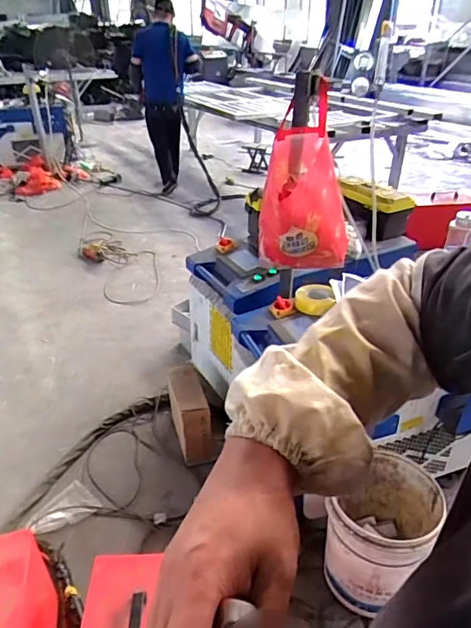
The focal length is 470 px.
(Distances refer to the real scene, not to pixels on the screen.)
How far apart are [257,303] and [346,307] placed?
1.291 metres

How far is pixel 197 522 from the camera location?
0.924 feet

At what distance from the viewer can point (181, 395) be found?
66.78 inches

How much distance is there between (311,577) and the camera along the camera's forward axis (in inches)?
56.78

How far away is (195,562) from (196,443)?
1500mm

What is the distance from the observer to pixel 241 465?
12.35 inches

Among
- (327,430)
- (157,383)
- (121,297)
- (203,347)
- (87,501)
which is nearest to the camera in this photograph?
(327,430)

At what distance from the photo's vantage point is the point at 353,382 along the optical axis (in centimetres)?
35.3

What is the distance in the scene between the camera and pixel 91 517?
162.4cm

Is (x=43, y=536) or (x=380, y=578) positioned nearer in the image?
(x=380, y=578)

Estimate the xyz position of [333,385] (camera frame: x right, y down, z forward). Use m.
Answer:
(0.073, 0.053, 0.350)

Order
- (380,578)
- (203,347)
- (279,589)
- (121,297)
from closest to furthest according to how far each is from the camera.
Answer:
(279,589) < (380,578) < (203,347) < (121,297)

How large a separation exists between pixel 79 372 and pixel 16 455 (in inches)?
18.75

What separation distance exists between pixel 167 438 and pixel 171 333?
0.694 metres

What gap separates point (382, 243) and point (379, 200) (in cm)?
18.5

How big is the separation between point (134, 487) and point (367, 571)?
895mm

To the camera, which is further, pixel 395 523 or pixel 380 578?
pixel 395 523

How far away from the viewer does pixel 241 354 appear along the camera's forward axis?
149.8 cm

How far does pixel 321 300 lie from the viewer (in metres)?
1.474

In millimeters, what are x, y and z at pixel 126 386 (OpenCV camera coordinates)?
(-512, 339, 2202)

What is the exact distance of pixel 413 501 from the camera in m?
1.395

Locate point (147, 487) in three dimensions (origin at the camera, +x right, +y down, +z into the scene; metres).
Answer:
(-0.332, 0.656, 1.767)
